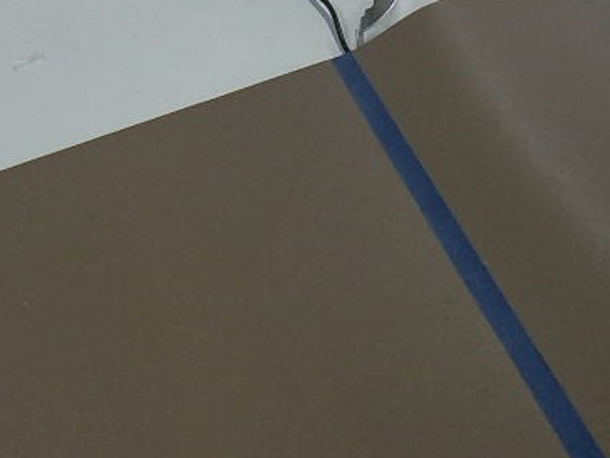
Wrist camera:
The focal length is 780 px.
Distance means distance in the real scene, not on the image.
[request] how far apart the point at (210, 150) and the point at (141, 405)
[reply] 118 mm.
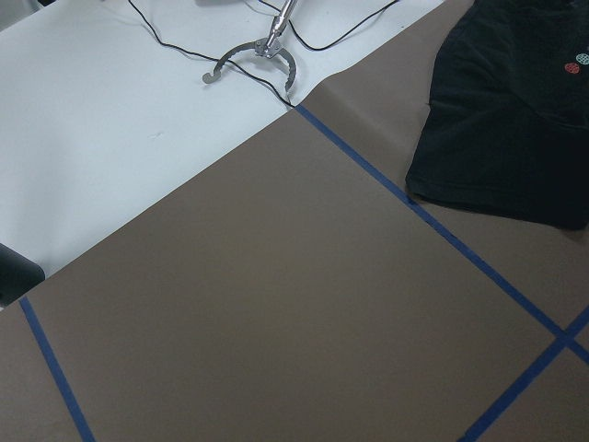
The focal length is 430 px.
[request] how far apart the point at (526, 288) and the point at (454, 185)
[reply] 133 mm.
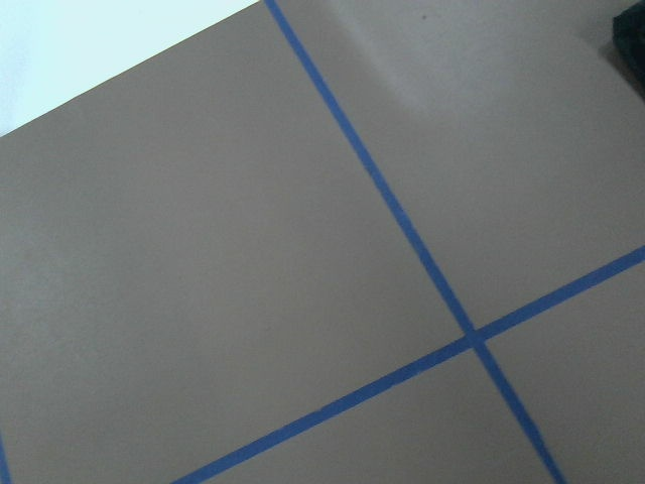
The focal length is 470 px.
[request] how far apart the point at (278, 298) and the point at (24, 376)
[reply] 243 mm.
